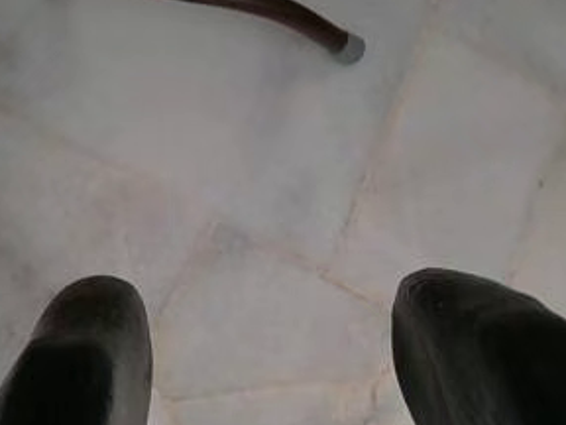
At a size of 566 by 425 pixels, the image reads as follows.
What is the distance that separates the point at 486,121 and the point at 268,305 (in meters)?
0.27

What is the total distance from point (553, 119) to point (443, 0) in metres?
0.16

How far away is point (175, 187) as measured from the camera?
710mm

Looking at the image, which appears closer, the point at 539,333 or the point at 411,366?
the point at 539,333

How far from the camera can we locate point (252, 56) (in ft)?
2.48

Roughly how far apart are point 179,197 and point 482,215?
0.895ft

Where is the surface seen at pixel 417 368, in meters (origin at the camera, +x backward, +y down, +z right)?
(-0.095, 0.018, 0.016)

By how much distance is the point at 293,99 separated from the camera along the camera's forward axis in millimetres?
747

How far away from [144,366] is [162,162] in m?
0.64

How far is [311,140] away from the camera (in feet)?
2.42

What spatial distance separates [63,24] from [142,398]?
717mm

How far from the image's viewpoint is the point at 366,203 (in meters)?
0.73

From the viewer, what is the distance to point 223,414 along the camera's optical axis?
0.66 m

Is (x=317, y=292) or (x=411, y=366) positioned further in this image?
(x=317, y=292)

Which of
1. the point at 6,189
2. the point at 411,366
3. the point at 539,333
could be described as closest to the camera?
the point at 539,333

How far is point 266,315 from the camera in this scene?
0.69m

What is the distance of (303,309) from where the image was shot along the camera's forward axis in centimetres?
69.2

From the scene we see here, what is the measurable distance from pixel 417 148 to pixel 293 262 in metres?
0.16

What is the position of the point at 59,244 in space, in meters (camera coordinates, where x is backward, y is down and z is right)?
(-0.685, 0.029, -0.199)

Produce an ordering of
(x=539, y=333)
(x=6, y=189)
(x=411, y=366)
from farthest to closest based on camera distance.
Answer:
(x=6, y=189), (x=411, y=366), (x=539, y=333)

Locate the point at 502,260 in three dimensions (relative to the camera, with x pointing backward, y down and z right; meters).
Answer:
(-0.726, 0.044, 0.192)

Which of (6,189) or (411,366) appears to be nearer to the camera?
(411,366)

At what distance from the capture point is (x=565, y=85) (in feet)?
2.60
